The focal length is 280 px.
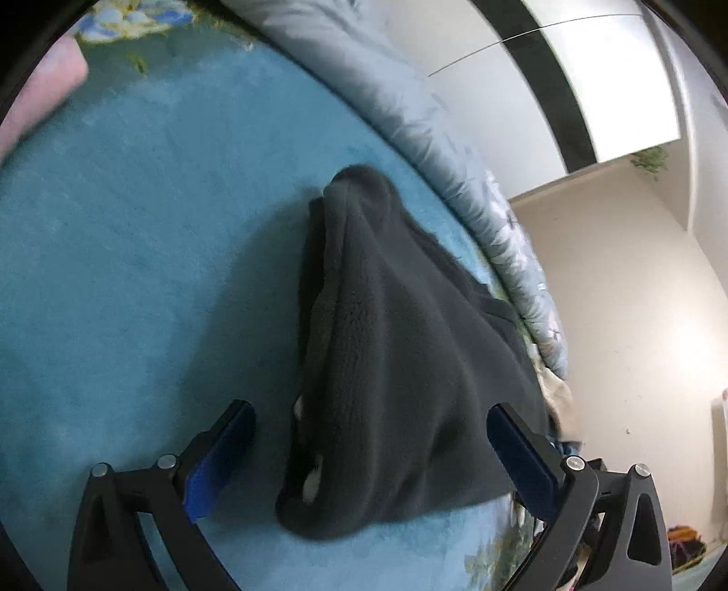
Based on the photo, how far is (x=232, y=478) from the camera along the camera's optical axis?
0.095 m

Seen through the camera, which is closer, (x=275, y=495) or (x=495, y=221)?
(x=275, y=495)

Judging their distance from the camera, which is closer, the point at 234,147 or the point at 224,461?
the point at 224,461

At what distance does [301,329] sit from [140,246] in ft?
0.313

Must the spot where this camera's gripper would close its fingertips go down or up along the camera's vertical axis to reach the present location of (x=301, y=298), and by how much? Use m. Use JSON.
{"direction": "up", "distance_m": 0.047}

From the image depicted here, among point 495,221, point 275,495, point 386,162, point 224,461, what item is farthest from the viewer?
point 495,221

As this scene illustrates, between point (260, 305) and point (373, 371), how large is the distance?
6.8cm

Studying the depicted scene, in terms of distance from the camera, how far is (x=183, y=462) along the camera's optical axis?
6.2 centimetres

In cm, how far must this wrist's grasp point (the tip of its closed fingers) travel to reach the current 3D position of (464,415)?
5.9

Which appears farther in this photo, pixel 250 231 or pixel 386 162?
pixel 386 162

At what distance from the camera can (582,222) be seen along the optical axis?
2.063 m

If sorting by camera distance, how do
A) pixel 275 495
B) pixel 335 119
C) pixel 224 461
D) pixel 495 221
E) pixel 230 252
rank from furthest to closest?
pixel 495 221 → pixel 335 119 → pixel 230 252 → pixel 275 495 → pixel 224 461

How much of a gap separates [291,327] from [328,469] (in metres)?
0.079

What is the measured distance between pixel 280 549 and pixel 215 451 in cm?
7.2

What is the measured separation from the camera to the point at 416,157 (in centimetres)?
33.5

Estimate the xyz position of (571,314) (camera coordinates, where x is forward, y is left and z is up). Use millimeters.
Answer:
(1913, -1740, 51)

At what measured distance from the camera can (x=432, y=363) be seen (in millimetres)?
133

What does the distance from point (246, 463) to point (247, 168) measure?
0.169 m

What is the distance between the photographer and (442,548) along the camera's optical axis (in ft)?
0.587

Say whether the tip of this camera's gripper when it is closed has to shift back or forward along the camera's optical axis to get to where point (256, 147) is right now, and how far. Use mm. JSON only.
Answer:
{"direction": "forward", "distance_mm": 28}

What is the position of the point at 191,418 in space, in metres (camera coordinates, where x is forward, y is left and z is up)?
(0.092, 0.071, -0.040)

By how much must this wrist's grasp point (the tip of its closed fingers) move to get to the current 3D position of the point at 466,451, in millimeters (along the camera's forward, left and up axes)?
(11, -58, -41)

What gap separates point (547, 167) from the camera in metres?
1.324

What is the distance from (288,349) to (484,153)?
5.727ft

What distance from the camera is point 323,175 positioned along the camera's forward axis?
20.7cm

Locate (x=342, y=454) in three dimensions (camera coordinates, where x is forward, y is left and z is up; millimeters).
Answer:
(91, 9, -48)

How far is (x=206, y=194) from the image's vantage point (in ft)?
0.403
